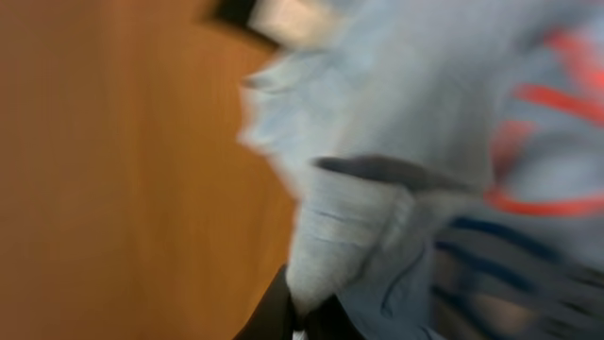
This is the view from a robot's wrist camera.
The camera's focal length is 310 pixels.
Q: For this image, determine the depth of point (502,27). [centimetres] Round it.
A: 15 centimetres.
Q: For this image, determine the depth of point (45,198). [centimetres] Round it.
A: 51 centimetres.
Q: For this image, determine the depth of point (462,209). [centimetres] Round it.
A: 18 centimetres.
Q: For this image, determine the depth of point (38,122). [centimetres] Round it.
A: 44 centimetres.
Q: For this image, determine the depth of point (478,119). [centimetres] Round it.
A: 17 centimetres.
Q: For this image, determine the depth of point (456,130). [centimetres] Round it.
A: 17 centimetres.
